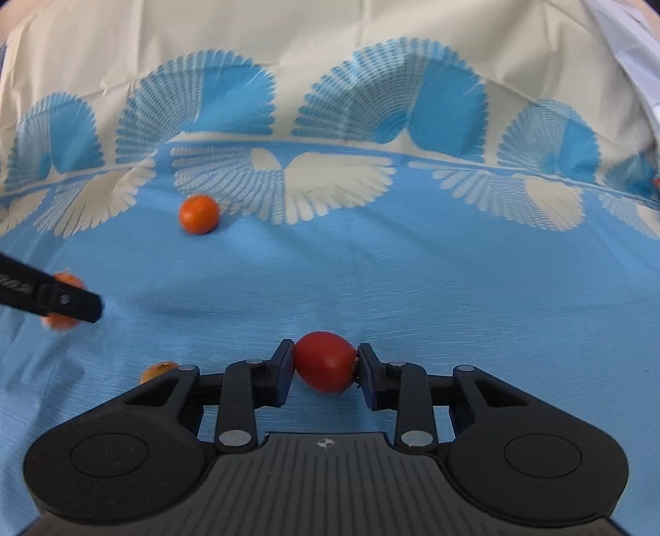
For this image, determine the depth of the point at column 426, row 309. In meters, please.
About 0.193 m.
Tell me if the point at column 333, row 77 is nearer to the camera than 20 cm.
No.
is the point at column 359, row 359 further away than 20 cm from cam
No.
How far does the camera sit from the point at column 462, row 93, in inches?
About 12.8 in.
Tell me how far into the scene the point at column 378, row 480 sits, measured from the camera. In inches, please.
About 1.8 in.
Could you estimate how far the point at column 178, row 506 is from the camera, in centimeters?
About 3.6 cm.
